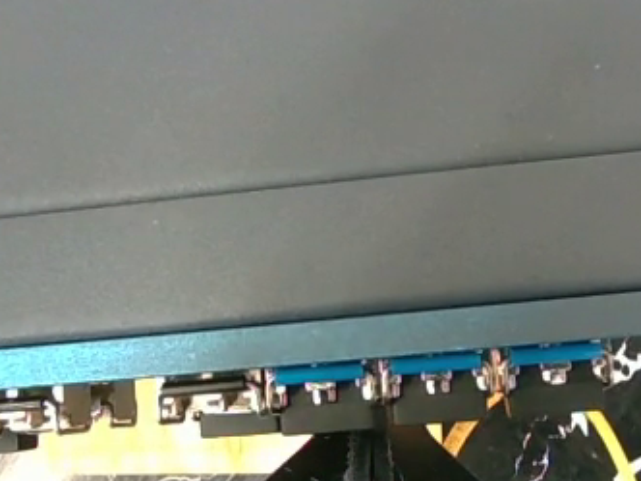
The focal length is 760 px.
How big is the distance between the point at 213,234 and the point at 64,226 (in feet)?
0.061

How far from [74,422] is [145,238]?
2.9cm

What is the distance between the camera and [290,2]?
0.323 ft

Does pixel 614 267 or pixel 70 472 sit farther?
pixel 70 472

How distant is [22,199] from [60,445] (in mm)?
341

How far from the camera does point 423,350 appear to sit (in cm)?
8.9

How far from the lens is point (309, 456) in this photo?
0.098 m

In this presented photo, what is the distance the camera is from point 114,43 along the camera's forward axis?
0.100m

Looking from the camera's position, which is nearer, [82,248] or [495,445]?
[82,248]

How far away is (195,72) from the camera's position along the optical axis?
9.8 centimetres

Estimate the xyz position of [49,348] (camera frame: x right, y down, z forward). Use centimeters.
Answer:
(-3.3, 1.3, 9.4)

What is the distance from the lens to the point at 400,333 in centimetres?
8.9

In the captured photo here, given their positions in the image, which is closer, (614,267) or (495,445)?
(614,267)

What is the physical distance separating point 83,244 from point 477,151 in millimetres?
50

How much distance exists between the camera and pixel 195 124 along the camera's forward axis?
0.317ft

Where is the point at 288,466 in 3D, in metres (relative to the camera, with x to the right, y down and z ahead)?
(-0.004, 0.029, 0.096)

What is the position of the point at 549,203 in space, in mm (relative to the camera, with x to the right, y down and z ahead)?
(27, -4, 89)

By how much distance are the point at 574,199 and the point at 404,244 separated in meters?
0.021

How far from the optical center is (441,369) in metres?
0.093

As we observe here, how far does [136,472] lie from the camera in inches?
15.64
